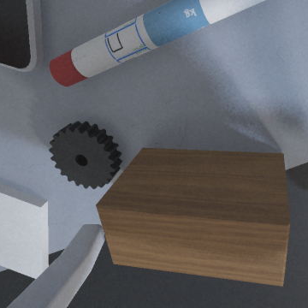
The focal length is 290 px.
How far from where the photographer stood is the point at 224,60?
0.410ft

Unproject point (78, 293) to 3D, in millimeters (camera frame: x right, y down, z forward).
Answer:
(-63, 121, 263)

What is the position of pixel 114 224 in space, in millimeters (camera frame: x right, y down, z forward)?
(-16, 29, 122)

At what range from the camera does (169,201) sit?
11.5 centimetres

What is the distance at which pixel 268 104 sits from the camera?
5.00 inches

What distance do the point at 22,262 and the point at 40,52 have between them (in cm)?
17.3

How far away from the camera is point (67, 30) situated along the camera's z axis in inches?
5.71

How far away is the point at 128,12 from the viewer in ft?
0.428

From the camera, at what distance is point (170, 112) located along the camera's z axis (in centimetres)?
14.7

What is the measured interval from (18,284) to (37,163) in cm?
15.2

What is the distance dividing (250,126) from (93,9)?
0.090 metres

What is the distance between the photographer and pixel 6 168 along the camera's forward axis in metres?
0.209

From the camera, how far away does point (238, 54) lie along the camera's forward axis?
0.121 metres

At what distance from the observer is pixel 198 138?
0.486 feet

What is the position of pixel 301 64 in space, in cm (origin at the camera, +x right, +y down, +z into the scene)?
(6.3, -3.8, 11.4)
